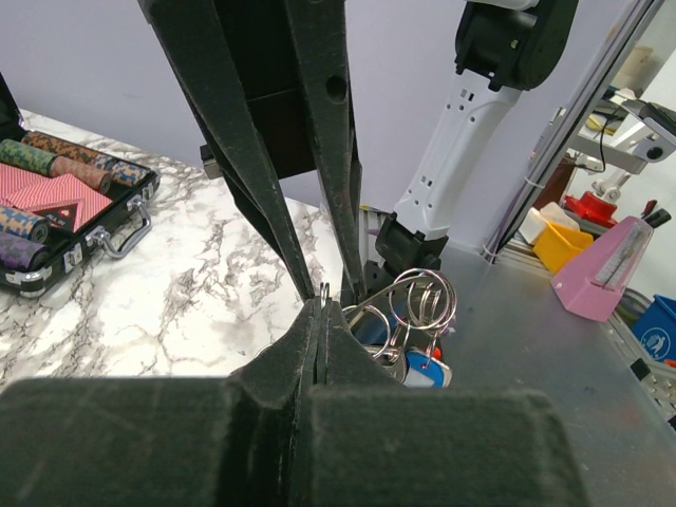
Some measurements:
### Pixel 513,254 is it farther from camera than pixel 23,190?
Yep

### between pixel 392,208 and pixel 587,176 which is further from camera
Pixel 587,176

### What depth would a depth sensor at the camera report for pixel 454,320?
65cm

